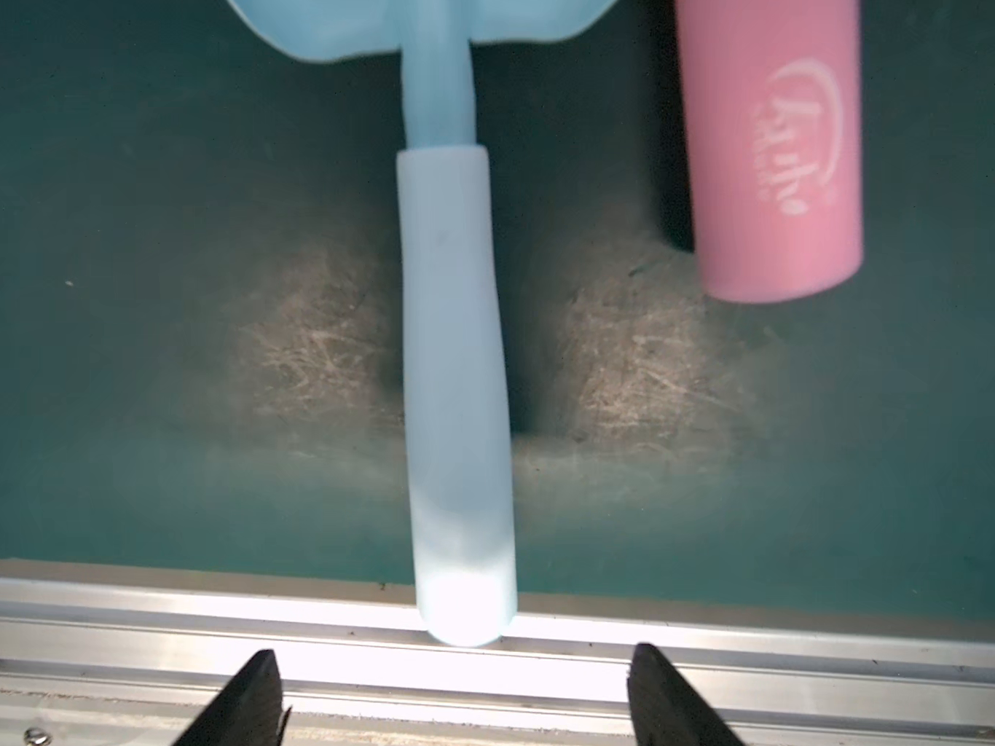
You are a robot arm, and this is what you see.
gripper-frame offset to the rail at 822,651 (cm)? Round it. Right 12cm / down 7cm / forward 4cm
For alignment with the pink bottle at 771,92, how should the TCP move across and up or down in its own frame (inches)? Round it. Right 2in / up 4in
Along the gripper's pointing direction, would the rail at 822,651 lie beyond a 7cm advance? No
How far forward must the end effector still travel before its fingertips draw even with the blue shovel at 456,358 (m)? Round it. ~0.03m
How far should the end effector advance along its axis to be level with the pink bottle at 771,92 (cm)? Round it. ~3cm
